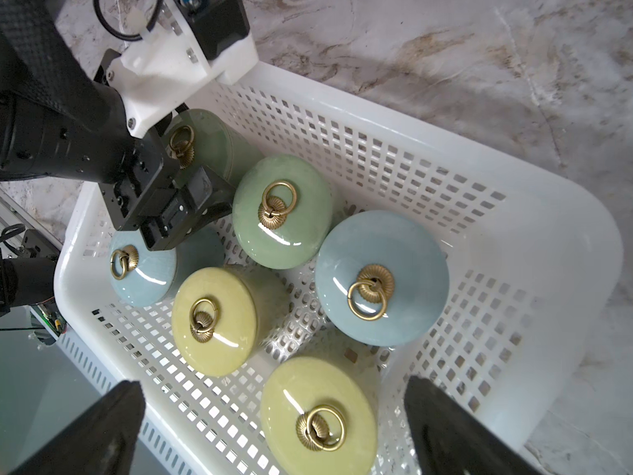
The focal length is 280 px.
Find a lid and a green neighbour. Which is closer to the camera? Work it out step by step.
Lid: pixel (216, 141), depth ≈ 22.3 cm
Green neighbour: pixel (281, 210), depth ≈ 19.3 cm
Depths: 19.3 < 22.3
Answer: green neighbour
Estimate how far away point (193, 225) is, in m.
0.209
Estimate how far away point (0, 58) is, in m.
0.106
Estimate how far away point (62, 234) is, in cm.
44.3
